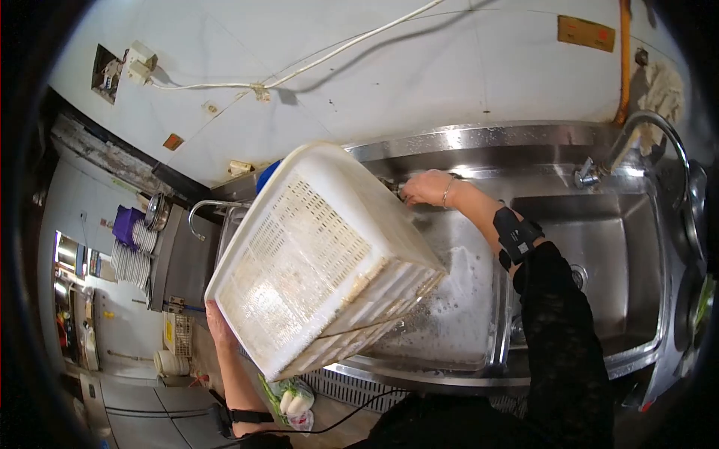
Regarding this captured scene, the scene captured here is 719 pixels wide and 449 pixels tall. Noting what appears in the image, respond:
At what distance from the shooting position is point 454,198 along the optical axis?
0.397 metres

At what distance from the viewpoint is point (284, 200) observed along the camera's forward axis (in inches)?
12.48

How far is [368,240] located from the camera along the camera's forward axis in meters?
0.262

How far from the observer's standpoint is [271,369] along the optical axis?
29.1 centimetres

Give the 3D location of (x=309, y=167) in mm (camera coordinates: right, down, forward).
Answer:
(-88, -78, 313)

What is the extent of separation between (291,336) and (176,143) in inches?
33.53

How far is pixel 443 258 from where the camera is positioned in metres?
0.621

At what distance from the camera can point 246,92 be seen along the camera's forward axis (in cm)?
43.8

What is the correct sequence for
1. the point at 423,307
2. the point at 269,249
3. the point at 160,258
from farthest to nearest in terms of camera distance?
the point at 160,258
the point at 423,307
the point at 269,249

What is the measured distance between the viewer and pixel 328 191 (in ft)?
0.965

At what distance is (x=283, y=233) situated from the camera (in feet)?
1.010

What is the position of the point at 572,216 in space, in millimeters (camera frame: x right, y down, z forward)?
(725, -24, 599)

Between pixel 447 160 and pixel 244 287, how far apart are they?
23.30 inches

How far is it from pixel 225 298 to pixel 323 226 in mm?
257

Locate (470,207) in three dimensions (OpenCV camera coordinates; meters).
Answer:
(0.162, -0.024, 0.357)

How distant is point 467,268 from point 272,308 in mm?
496

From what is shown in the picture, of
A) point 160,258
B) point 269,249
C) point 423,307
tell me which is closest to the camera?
point 269,249

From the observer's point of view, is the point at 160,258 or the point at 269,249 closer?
the point at 269,249

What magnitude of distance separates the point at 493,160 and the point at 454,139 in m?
0.243

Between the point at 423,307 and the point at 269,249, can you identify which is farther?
the point at 423,307

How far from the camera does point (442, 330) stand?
0.549m

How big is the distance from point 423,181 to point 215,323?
515 mm
